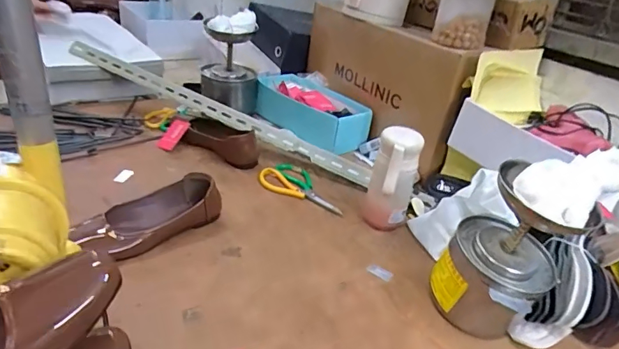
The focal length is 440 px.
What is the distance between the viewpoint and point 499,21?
0.87m

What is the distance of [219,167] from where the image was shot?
0.92 m

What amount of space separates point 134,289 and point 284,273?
211 millimetres

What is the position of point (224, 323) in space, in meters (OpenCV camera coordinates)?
(-0.108, 0.191, 0.567)

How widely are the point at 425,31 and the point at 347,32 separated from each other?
0.767ft

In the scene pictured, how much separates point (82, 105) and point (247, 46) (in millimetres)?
432

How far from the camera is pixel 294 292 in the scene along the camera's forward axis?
632 mm

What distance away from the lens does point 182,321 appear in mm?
567

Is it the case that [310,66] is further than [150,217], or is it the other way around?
[310,66]

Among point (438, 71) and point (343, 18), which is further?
point (343, 18)

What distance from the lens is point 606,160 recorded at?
545 mm

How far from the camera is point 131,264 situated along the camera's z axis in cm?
64.1

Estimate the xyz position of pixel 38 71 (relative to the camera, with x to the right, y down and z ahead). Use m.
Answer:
(-0.274, -0.104, 0.448)

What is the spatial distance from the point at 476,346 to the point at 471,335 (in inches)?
0.68

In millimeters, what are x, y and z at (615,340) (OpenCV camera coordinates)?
(412, 223, 597)

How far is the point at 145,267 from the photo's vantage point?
645 millimetres

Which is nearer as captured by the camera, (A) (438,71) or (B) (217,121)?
(A) (438,71)

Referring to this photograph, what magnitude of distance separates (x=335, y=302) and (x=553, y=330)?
0.30 meters

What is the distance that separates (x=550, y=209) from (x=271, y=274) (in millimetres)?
383

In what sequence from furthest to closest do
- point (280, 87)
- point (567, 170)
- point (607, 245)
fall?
point (280, 87) > point (607, 245) > point (567, 170)

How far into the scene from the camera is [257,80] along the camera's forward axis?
3.581ft

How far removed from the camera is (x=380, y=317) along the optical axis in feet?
1.99

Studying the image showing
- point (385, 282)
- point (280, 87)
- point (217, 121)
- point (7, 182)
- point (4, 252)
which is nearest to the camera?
point (4, 252)
